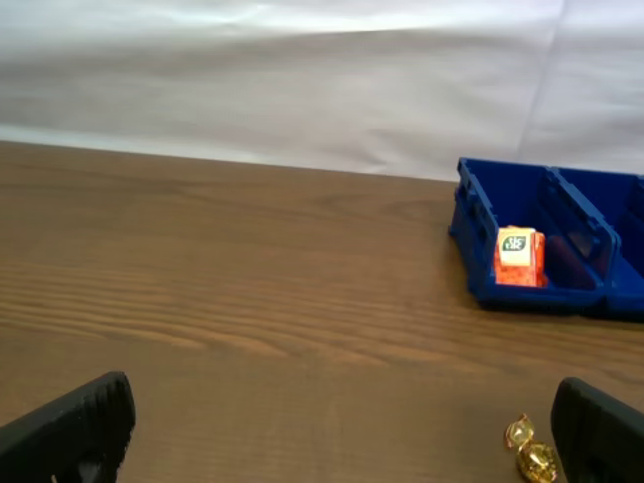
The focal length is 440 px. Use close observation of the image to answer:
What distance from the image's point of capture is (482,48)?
19.68 inches

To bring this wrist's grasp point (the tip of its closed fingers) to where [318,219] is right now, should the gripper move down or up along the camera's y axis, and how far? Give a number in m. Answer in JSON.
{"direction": "up", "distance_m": 0.061}

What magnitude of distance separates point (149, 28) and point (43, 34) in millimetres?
139

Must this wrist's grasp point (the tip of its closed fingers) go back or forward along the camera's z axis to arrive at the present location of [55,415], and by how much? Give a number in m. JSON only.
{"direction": "back", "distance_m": 0.018}

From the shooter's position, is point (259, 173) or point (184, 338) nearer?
point (184, 338)

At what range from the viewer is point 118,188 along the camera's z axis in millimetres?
535

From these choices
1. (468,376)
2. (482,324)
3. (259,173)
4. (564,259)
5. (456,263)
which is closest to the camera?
(468,376)

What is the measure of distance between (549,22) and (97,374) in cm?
55.9

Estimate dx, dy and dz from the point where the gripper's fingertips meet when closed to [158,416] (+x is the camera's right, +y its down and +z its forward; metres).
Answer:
(-0.105, 0.074, 0.178)

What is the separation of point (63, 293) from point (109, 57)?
1.115ft

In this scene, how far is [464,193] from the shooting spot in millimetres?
424

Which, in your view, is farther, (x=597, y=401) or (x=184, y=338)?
(x=184, y=338)

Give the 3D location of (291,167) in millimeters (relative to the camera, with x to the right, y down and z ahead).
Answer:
(-41, -104, 610)

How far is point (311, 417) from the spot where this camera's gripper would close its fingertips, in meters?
0.197

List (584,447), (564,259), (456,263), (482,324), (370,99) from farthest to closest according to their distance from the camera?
1. (370,99)
2. (456,263)
3. (564,259)
4. (482,324)
5. (584,447)

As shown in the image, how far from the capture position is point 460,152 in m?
0.568

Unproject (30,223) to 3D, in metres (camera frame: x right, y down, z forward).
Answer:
(-0.302, -0.019, 0.456)

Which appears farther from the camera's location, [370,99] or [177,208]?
[370,99]

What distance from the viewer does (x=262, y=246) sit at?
44.5 cm

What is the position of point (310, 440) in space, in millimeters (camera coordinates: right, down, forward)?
(-7, 122, 265)

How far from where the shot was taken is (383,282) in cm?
40.4

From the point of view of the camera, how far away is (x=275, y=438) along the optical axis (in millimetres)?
265

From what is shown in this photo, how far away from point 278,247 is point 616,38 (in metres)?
0.449

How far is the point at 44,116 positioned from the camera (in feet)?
1.991

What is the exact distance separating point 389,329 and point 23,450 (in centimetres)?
30.2

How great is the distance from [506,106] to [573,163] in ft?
0.411

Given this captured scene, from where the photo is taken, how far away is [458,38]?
1.630ft
